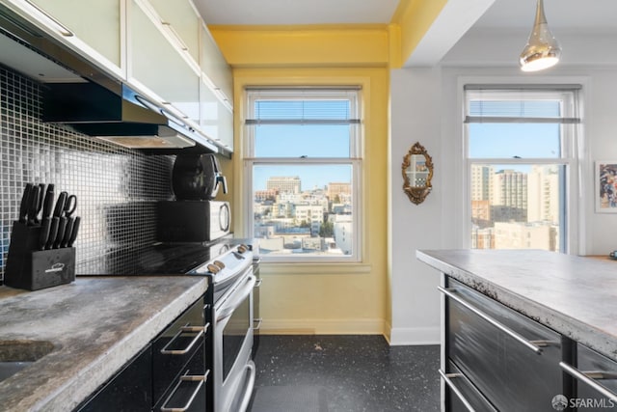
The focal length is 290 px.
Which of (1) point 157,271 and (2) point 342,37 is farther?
(2) point 342,37

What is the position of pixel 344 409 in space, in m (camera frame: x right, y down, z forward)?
(0.21, 1.17, 1.64)

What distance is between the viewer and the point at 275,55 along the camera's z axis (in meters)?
2.48

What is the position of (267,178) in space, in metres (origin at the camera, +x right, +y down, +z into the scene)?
(-0.38, -0.25, 2.68)

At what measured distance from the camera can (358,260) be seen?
2.64m

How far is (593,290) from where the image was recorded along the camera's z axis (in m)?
0.84

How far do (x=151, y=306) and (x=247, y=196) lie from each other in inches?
75.1

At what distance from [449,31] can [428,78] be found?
0.59m

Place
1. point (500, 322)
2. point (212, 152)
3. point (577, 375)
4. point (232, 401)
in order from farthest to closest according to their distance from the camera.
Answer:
point (212, 152), point (232, 401), point (500, 322), point (577, 375)

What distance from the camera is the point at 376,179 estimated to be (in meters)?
2.60

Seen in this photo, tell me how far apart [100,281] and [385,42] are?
2.60 metres

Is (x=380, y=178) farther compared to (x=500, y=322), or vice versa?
(x=380, y=178)

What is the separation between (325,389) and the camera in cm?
181

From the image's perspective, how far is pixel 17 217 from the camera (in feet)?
3.52

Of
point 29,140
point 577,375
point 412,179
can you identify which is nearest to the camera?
point 577,375

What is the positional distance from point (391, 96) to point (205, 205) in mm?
1739

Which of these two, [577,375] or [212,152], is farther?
[212,152]

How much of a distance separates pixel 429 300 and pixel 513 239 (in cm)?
104

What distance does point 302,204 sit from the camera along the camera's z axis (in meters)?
2.70

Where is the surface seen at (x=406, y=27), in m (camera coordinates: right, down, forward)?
(0.76, -1.39, 2.24)

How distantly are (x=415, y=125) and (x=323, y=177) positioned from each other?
905 millimetres

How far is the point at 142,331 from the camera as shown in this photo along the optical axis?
663 mm

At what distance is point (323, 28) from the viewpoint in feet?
8.00
